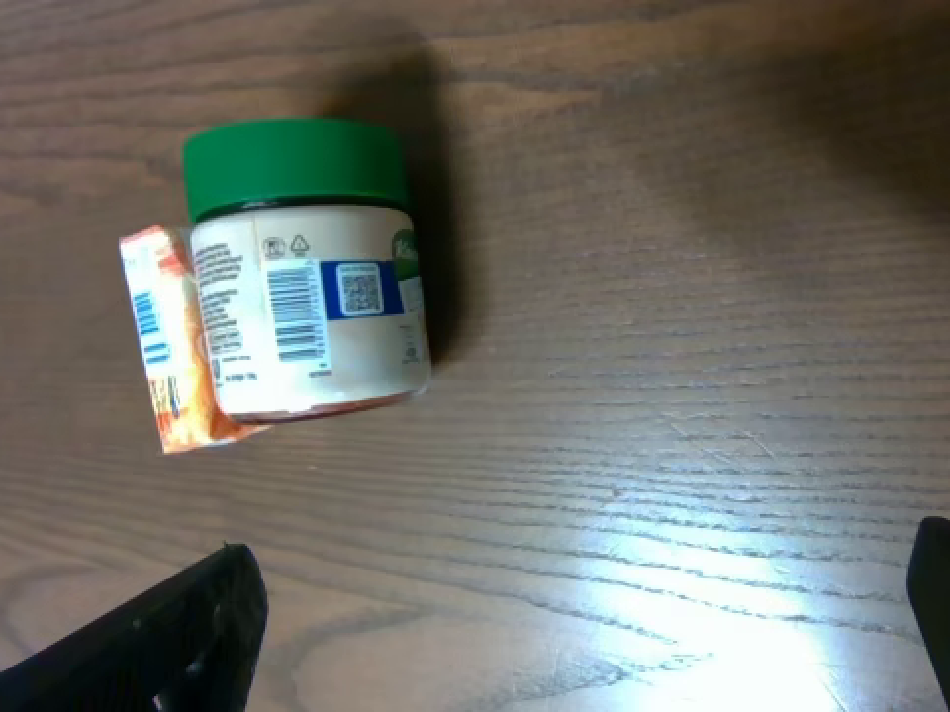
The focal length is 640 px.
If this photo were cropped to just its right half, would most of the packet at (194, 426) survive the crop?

No.

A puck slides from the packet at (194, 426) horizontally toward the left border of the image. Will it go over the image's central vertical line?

No.

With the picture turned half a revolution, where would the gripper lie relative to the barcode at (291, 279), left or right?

Left.

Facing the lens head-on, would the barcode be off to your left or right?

Right.

